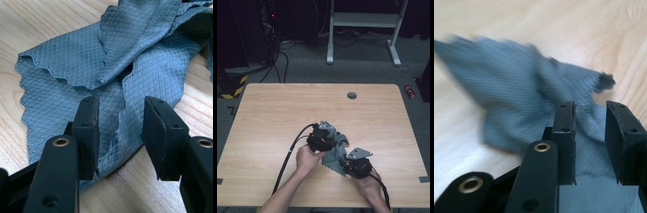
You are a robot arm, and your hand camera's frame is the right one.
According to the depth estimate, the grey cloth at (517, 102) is 14 centimeters from the camera.
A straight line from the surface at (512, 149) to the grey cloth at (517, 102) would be 3 centimeters long.
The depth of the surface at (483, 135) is 15 centimeters.
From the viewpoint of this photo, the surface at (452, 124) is 16 centimeters away.
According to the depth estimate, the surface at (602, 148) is 14 centimeters from the camera.
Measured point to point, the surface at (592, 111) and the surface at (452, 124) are 11 centimeters apart.
